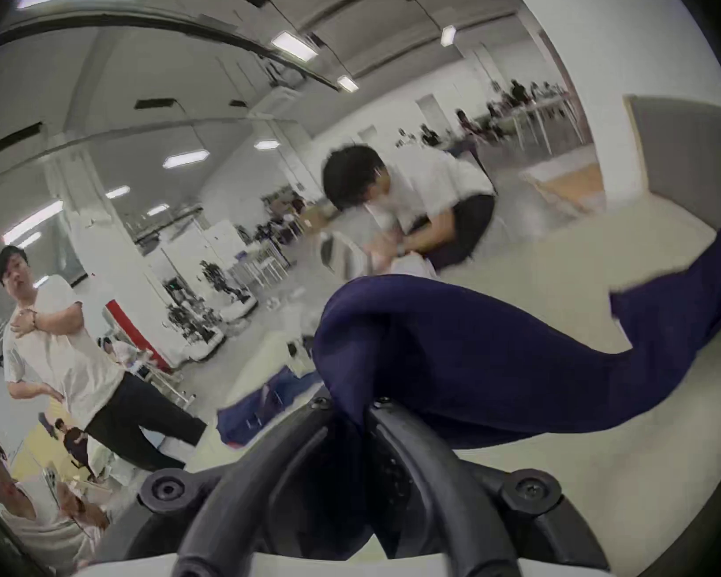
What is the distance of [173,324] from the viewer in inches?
114.95

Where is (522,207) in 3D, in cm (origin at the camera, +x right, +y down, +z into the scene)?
(157.2, -77.6, 202.3)

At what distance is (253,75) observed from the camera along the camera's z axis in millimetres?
4928

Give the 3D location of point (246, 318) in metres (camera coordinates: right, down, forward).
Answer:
(-1.804, 0.478, 3.682)

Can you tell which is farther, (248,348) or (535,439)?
(248,348)

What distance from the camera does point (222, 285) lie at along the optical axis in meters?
3.652

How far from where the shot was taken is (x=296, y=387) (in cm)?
76.4

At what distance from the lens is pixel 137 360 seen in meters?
1.906

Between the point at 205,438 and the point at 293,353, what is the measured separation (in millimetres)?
530

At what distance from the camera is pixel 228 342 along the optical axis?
128.09 inches

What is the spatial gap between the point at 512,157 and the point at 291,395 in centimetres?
491.2

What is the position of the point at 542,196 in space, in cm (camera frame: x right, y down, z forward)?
(180.7, -90.0, 195.2)

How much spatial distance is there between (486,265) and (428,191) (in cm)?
32.7

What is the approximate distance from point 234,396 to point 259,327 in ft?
7.488

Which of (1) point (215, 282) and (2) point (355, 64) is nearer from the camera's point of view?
(1) point (215, 282)

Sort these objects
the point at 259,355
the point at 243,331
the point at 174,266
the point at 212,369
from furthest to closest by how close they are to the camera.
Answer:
the point at 174,266 > the point at 243,331 > the point at 212,369 > the point at 259,355

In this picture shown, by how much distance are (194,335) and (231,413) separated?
2.914 metres

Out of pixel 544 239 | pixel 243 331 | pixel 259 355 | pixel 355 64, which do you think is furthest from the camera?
pixel 355 64

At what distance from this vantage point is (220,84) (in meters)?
4.468

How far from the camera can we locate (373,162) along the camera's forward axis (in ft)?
2.694

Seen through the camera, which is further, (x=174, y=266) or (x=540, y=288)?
(x=174, y=266)

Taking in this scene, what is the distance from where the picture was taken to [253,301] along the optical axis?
3.830 meters

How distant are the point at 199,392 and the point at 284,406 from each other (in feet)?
8.127
